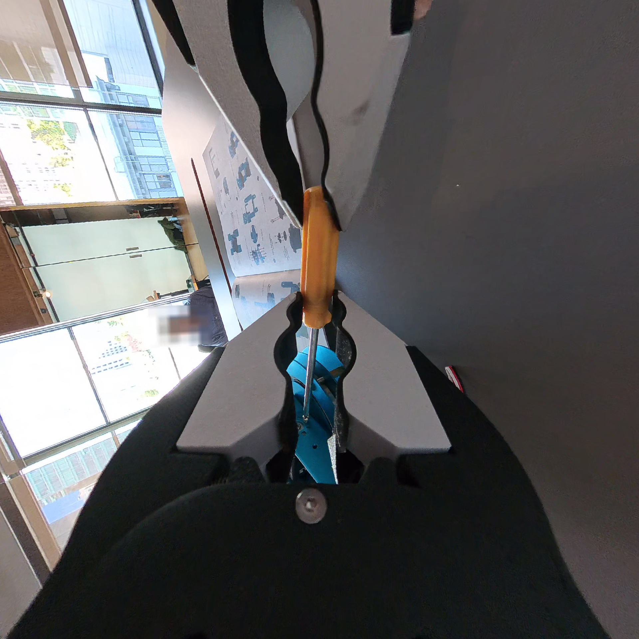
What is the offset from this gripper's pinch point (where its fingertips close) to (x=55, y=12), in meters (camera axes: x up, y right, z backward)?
(2.923, -2.523, -2.409)

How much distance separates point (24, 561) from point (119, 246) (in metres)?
3.14

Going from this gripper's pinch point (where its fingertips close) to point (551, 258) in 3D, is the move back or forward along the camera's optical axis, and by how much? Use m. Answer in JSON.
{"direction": "back", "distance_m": 0.035}

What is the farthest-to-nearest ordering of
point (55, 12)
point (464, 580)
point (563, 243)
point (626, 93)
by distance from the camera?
point (55, 12)
point (563, 243)
point (626, 93)
point (464, 580)

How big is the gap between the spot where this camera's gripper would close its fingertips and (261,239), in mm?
231

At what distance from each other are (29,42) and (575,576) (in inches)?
178.72

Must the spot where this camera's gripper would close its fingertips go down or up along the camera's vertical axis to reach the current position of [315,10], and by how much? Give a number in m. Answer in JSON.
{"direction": "up", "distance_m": 0.065}

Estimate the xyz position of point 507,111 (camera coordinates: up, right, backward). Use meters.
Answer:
(0.089, 0.081, -0.115)

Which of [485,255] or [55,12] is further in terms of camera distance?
[55,12]

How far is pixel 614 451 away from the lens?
119 mm

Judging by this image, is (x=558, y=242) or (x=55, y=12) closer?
(x=558, y=242)

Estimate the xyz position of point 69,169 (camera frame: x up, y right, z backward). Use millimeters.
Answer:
(1542, -2571, -2752)

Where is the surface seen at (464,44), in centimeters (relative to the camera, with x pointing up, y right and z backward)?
(12.3, 6.5, -12.0)

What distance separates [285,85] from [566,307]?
15.3cm

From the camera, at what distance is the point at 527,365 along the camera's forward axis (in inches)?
5.45

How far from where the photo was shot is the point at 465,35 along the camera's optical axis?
0.392 ft

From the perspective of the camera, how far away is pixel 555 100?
4.04 inches

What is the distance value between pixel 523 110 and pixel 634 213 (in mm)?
58

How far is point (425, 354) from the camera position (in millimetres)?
190

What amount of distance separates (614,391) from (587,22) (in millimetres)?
138

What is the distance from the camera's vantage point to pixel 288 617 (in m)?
0.04

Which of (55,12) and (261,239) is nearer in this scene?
(261,239)

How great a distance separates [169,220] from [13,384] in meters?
2.34

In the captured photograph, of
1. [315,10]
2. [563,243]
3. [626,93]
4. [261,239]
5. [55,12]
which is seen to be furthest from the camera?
[55,12]

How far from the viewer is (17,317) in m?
2.33

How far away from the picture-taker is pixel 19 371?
2.57 meters

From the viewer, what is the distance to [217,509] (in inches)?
1.96
